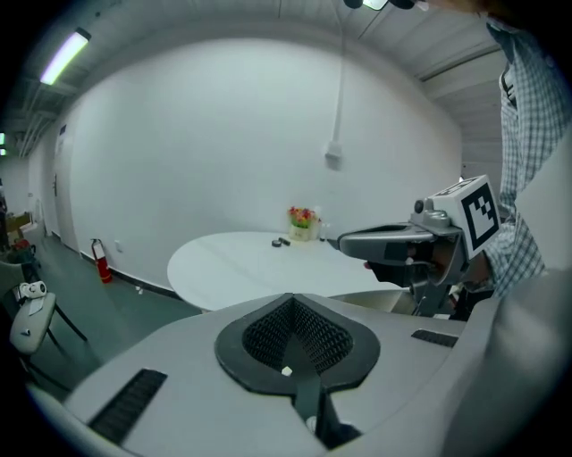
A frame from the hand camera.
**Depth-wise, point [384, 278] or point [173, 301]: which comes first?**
Point [384, 278]

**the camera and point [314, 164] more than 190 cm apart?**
No

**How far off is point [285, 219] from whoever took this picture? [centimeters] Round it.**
84 cm

